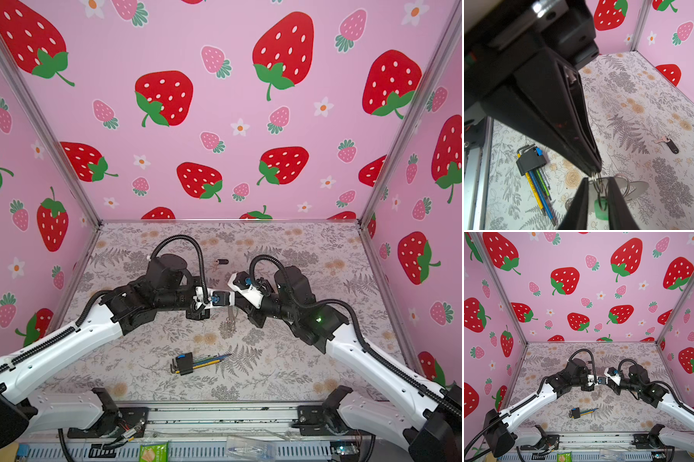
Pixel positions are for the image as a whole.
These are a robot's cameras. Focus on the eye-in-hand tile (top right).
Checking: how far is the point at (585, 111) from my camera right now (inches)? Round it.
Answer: The depth is 4 inches.
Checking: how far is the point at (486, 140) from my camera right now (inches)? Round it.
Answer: The depth is 16 inches.
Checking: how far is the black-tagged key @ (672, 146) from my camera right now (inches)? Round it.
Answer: The depth is 14 inches.
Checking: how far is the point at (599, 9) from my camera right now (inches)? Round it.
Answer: The depth is 23 inches.
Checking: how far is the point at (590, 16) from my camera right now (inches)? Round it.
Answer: The depth is 3 inches.
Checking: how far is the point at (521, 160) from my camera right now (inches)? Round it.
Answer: The depth is 13 inches.
